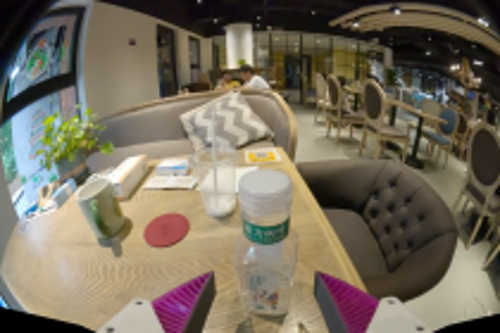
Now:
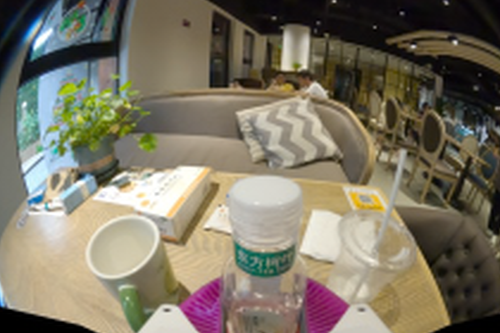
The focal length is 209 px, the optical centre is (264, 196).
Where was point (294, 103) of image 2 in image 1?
[226, 98]
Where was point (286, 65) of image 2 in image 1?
[232, 63]
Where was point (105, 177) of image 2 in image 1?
[81, 179]
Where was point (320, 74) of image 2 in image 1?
[266, 67]
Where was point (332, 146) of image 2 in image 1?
[262, 128]
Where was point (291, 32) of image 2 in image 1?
[233, 31]
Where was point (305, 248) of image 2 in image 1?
[201, 187]
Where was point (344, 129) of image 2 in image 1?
[272, 111]
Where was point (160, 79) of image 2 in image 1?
[115, 99]
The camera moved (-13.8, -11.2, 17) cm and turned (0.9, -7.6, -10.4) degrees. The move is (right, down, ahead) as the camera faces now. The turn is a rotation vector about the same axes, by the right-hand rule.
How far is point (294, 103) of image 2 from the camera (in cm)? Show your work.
In image 1: (226, 98)
Lens distortion: too large to triangulate
Estimated depth ≈ 113.5 cm
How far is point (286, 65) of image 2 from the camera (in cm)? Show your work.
In image 1: (232, 63)
Lens distortion: too large to triangulate
Estimated depth ≈ 420.2 cm
